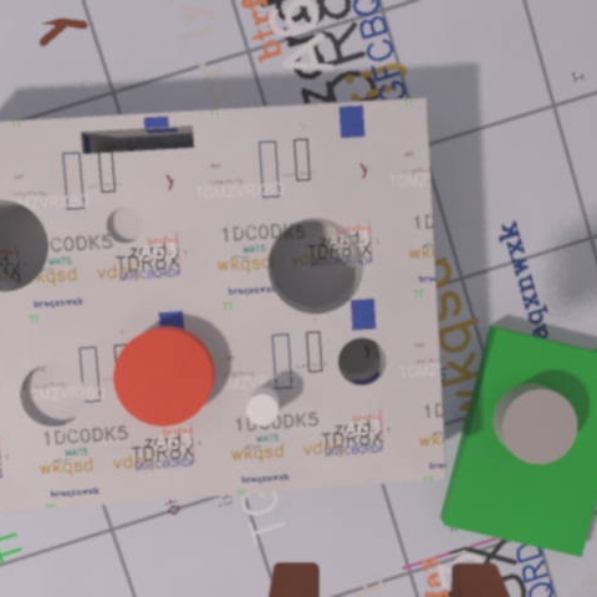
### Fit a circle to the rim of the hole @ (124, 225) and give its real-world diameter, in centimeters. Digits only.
1.3

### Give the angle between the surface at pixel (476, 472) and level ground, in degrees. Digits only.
0

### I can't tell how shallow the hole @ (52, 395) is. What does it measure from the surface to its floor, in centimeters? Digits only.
0.4

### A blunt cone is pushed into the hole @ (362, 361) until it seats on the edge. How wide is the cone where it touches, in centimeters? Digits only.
1.8

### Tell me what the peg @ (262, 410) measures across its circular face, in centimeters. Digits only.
1.1

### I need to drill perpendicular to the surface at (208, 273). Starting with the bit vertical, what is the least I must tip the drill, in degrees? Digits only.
0

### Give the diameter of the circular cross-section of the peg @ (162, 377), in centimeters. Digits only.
3.5

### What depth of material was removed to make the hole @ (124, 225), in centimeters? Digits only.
0.3

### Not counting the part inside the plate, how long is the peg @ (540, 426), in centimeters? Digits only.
1.3

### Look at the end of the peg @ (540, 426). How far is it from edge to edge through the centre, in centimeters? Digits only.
3.0

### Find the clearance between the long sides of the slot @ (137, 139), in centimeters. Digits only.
0.8

